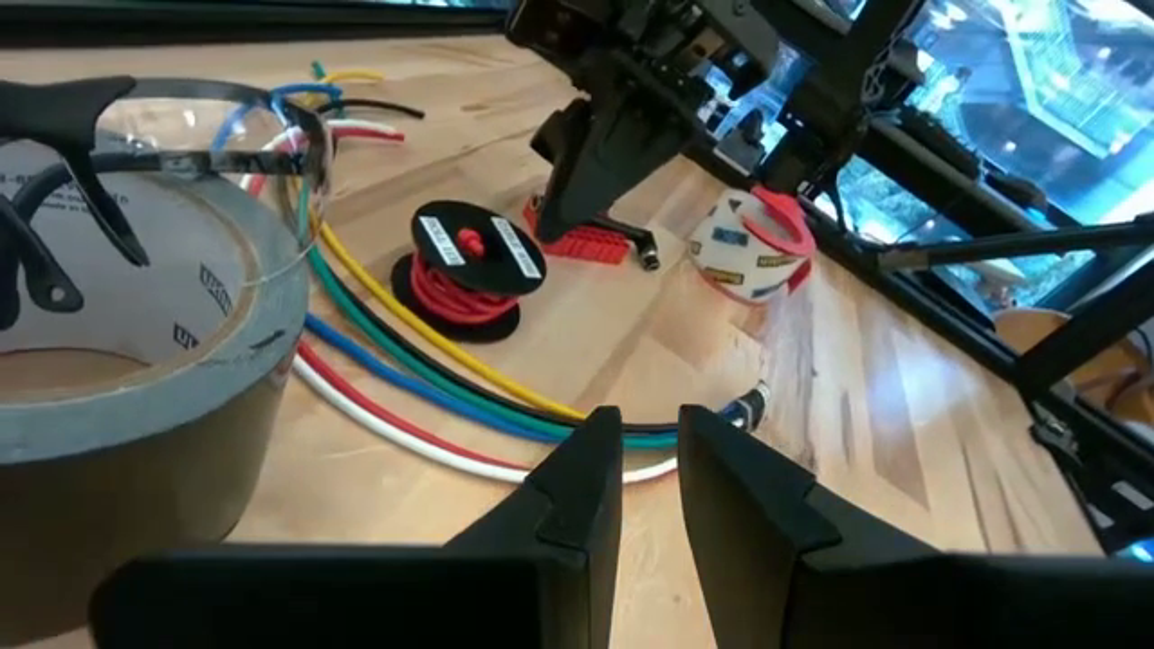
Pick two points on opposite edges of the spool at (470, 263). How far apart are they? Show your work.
Real size ≈ 6.6 cm
Opposite edges: (438, 330), (495, 215)
Size in pixels = √((495 − 438)² + (330 − 215)²) = 128 px
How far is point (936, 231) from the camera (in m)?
0.952
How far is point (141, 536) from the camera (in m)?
0.126
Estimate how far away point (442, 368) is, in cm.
25.1
